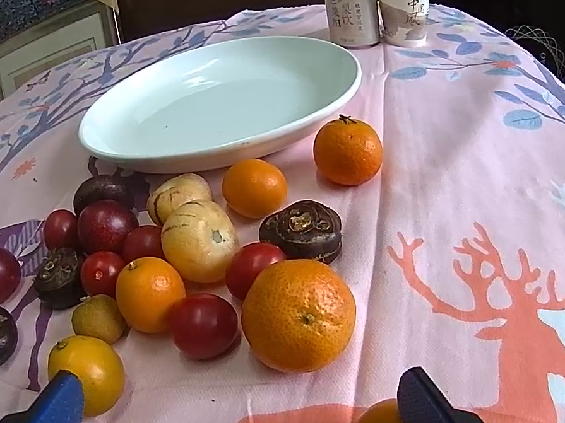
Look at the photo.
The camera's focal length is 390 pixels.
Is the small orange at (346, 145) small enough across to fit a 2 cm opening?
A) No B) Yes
A) No

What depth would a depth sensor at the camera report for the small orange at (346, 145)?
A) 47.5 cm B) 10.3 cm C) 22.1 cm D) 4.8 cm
C) 22.1 cm

